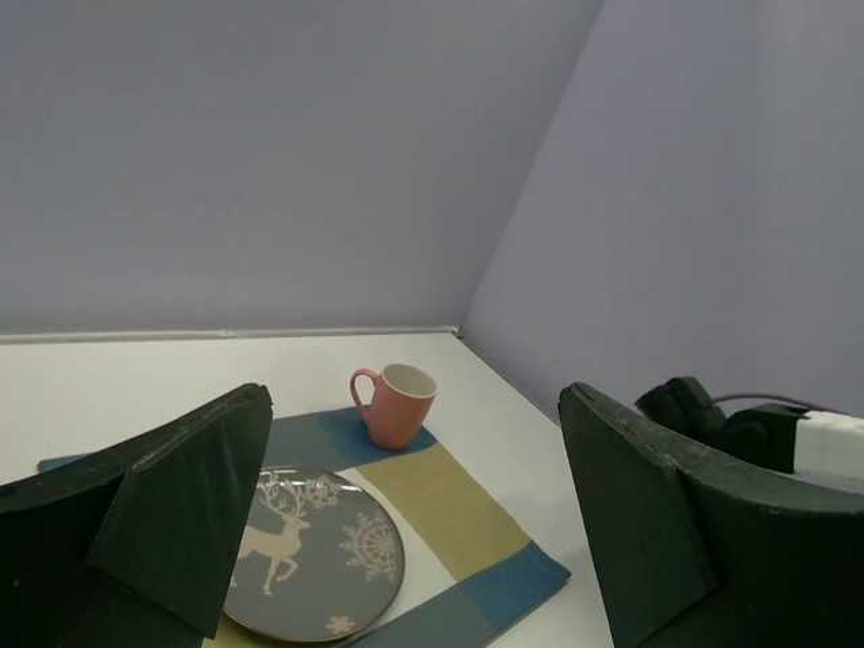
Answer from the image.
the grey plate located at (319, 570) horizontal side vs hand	left
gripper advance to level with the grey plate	6.3 centimetres
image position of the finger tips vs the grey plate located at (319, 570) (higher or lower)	higher
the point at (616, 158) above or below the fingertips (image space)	above
